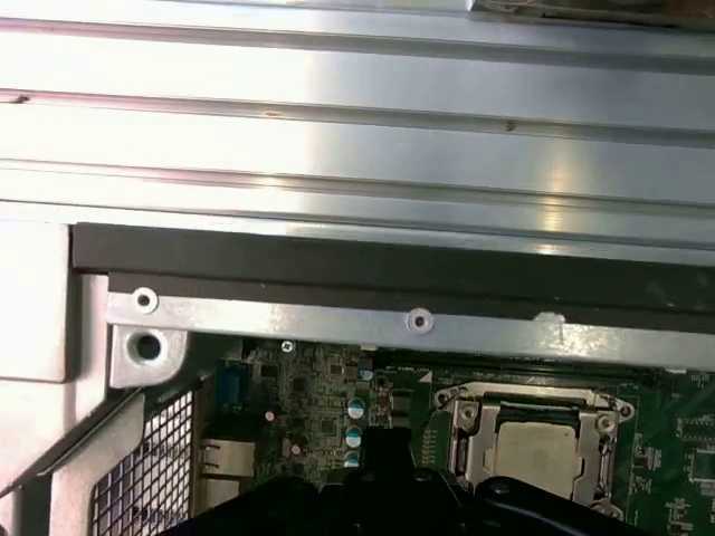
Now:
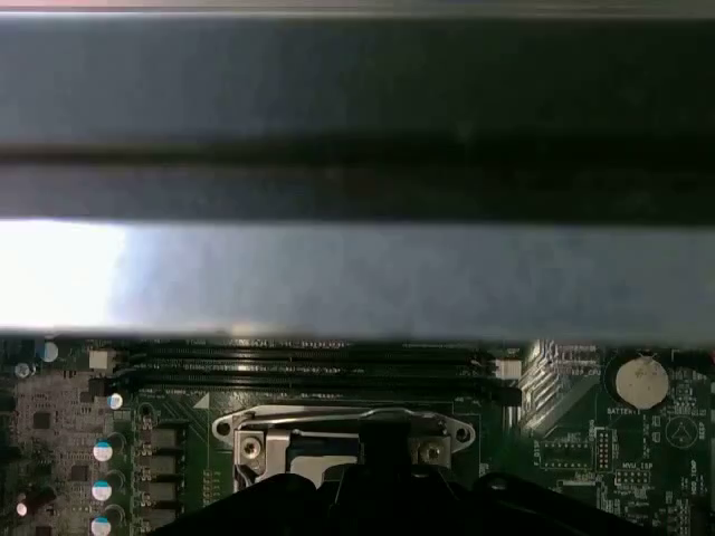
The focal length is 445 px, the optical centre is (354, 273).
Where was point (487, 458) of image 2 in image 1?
[641, 429]
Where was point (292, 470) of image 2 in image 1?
[500, 432]
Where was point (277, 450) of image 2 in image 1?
[490, 416]
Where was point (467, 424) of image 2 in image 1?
[628, 404]
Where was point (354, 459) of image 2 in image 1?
[550, 426]
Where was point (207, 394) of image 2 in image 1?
[430, 371]
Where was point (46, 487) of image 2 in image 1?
[300, 435]
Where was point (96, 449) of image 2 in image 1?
[350, 409]
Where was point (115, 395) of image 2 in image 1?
[368, 370]
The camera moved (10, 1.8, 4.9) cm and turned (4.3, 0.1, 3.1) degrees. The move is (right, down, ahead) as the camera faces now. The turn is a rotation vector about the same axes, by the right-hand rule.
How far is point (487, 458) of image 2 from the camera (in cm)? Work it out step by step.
Same point in image 1: (641, 429)
Lens distortion: small
With the camera's turn undone = (641, 429) rotated by (-4.3, -0.1, -3.1) degrees = (657, 451)
Disparity in x = 657 − 487 = 170 px
Pixels from centre = 657 − 354 = 303 px
Depth = (focal length × move right − pixels from centre × move ahead) ÷ disparity = (445 × 10 − 303 × 4.9) ÷ 170 = (4450 − 1484.7) ÷ 170 = 2965.3 ÷ 170 = 17.4 cm
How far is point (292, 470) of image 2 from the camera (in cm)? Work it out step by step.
Same point in image 1: (500, 432)
Lens distortion: small
With the camera's turn undone = (500, 432) rotated by (-4.3, -0.1, -3.1) degrees = (513, 462)
Disparity in x = 513 − 292 = 221 px
Pixels from centre = 513 − 354 = 159 px
Depth = (focal length × move right − pixels from centre × move ahead) ÷ disparity = (445 × 10 − 159 × 4.9) ÷ 221 = (4450 − 779.1) ÷ 221 = 3670.9 ÷ 221 = 16.6 cm
